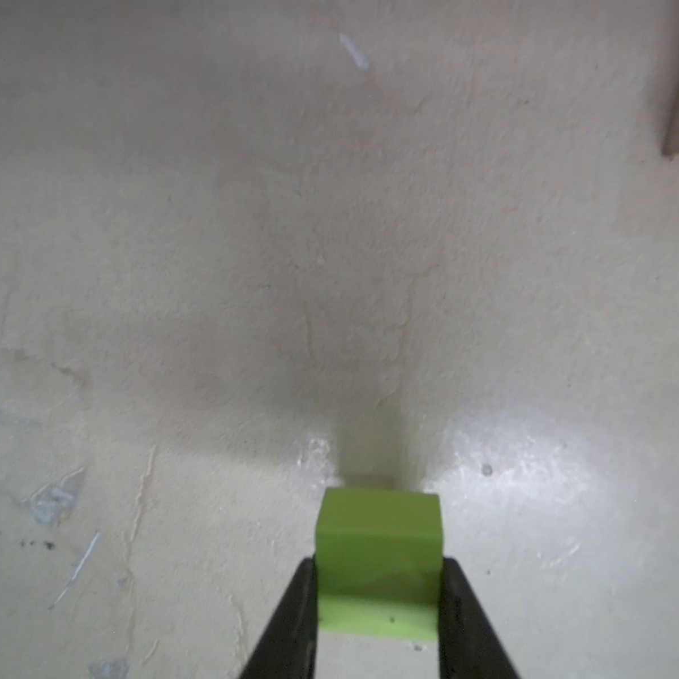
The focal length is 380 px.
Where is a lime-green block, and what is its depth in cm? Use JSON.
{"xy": [379, 529], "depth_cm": 8.9}
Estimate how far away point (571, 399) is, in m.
0.11
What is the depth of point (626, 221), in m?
0.10
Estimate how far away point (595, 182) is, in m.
0.10
